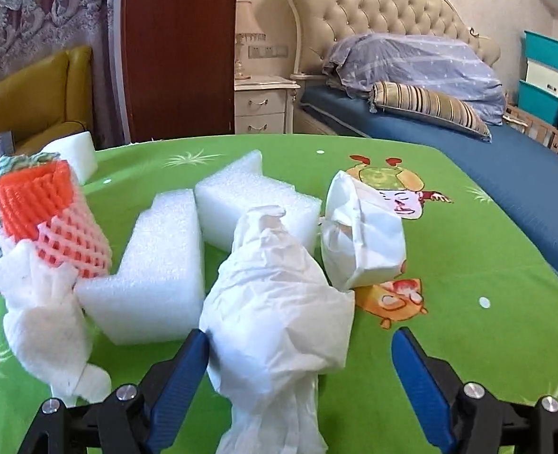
So how far away from us is the crumpled white plastic bag at x=274, y=326 in this picture? Answer in a sentence.
It's about 9.9 centimeters away.
At which pixel can you see any table, and how far away, in cm?
x=491, y=288, 18.1 centimeters
